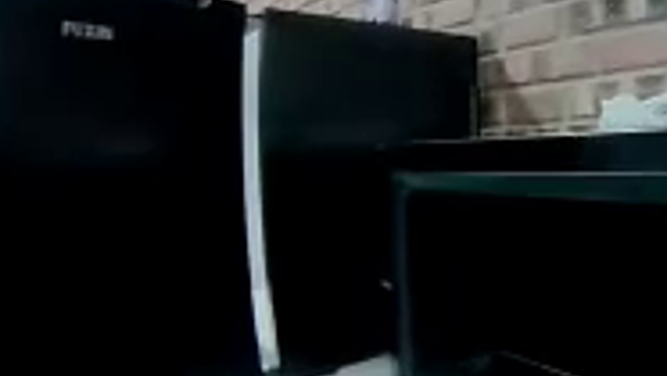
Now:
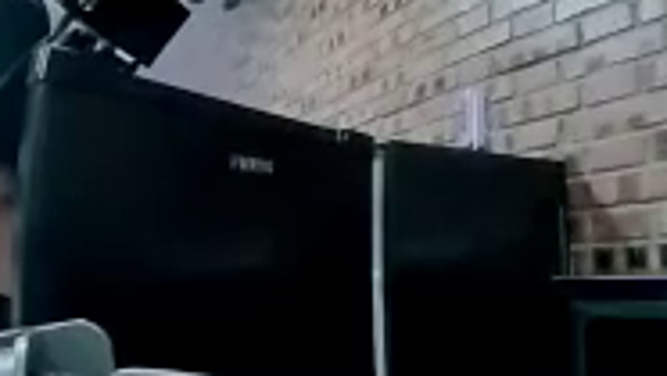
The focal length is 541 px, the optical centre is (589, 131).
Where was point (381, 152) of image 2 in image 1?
[256, 22]
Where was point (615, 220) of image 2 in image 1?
[527, 101]
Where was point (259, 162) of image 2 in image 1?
[96, 28]
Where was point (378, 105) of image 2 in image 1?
out of view
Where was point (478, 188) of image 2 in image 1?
[372, 62]
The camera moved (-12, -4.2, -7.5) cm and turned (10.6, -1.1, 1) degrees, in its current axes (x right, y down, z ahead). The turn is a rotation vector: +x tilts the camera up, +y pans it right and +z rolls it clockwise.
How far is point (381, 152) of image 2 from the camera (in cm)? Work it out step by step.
Match in image 1: (256, 22)
Lens distortion: too large to triangulate
Estimated depth: about 69.5 cm
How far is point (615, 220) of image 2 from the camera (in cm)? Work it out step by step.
Match in image 1: (527, 101)
Lens distortion: small
Corrected for the turn = (527, 101) rotated by (-10.6, 1.1, -1) degrees = (537, 202)
Disparity in x = 537 - 615 = -78 px
Pixels from centre = 537 - 589 = -52 px
Depth = (focal length * move right - pixels from centre * move ahead) / disparity = (541 * (-12) - (-52) * (-7.5)) / (-78) = (-6492 - 390) / (-78) = -6882 / (-78) = 88.2 cm
